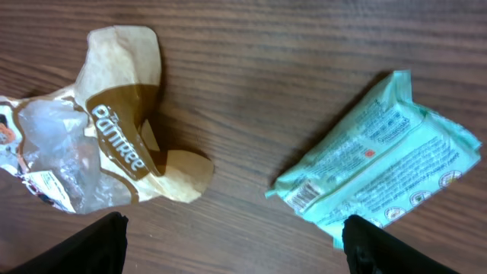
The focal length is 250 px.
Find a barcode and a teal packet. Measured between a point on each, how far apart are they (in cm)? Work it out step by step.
Barcode: pixel (307, 193), depth ≈ 18.3 cm
Teal packet: pixel (396, 151), depth ≈ 14.4 cm
Gap in the image plane ≈ 5.4 cm
Depth gap = 18.3 - 14.4 = 3.9 cm
Distance = √(gap in the image plane² + depth gap²) = √(5.4² + 3.9²) = 6.7 cm
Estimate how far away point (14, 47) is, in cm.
22.3
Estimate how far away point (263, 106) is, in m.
0.18
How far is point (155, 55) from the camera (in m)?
0.18
